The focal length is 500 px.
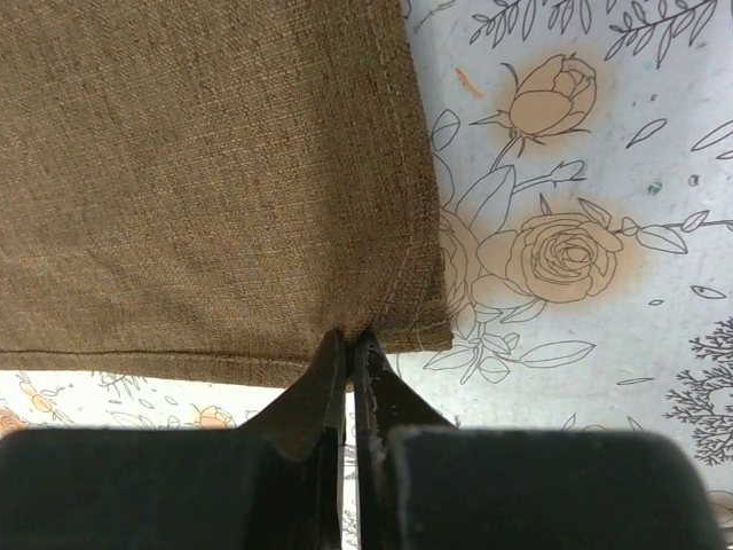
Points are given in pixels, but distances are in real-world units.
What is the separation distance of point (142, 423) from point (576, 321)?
19.0 cm

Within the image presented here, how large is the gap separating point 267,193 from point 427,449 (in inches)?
4.79

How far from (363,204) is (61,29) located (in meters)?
0.100

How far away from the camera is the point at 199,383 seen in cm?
19.6

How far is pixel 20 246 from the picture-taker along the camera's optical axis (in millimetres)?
186

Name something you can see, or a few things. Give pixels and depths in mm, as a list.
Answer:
- napkin (127, 172): 155 mm

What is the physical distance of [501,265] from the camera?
0.441 feet

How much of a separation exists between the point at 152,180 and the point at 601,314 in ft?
0.452

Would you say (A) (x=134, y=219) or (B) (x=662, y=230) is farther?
(A) (x=134, y=219)

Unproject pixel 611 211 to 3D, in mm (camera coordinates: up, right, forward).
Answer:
(15, 59, 120)

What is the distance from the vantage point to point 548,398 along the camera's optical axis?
151mm

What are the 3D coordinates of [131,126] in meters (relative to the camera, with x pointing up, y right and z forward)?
(0.045, -0.071, 0.147)

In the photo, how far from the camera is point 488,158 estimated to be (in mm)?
122

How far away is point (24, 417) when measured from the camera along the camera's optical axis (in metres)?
0.253

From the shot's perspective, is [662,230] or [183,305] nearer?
[662,230]

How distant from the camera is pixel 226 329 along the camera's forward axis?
0.176 metres

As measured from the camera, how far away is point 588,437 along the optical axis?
0.034m

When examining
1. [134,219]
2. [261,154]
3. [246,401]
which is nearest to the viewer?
[261,154]
